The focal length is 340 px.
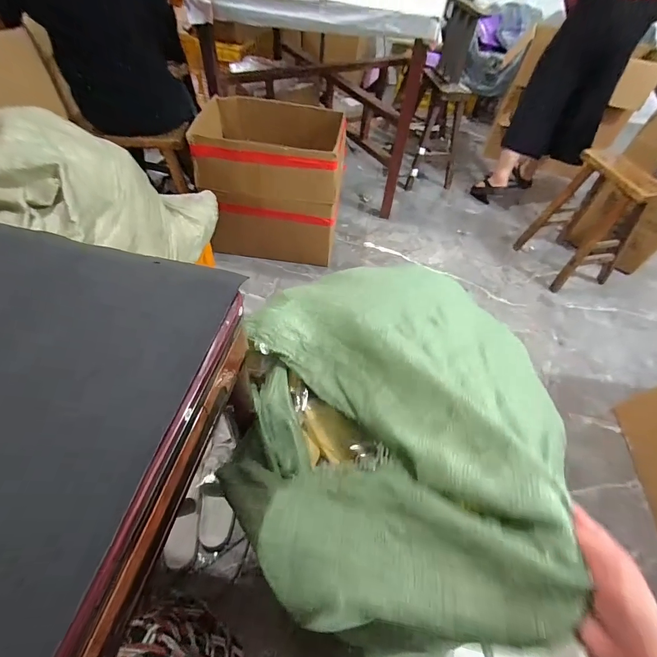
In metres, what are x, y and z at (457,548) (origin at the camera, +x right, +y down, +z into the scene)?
(0.127, 0.217, 0.337)

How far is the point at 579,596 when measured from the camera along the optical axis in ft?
0.913

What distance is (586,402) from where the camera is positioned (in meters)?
1.324

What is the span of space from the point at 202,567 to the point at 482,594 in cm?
85.6

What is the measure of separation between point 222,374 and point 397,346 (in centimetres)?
27.6

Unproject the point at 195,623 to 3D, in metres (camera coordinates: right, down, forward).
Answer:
(-0.233, 0.518, 0.601)

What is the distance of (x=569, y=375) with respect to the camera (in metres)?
1.355

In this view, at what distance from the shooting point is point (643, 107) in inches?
75.58

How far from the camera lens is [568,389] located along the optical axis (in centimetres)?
135.2

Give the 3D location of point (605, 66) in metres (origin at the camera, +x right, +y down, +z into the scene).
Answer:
(1.322, -1.253, 1.635)

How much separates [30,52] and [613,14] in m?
2.263

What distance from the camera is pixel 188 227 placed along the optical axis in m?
0.974

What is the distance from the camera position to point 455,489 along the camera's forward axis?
0.361 m

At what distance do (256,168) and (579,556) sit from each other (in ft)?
4.453

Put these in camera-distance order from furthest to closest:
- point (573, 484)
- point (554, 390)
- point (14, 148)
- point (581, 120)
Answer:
point (581, 120)
point (554, 390)
point (573, 484)
point (14, 148)

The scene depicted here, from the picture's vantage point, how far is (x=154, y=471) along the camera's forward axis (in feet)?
1.090

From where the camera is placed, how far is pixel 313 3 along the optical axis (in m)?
1.314

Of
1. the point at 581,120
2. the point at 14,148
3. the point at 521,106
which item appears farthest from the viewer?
the point at 521,106

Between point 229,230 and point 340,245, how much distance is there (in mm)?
535

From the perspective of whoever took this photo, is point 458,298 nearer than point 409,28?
Yes

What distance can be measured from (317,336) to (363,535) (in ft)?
1.416

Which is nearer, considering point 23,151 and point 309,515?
point 309,515

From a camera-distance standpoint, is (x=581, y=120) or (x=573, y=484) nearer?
(x=573, y=484)
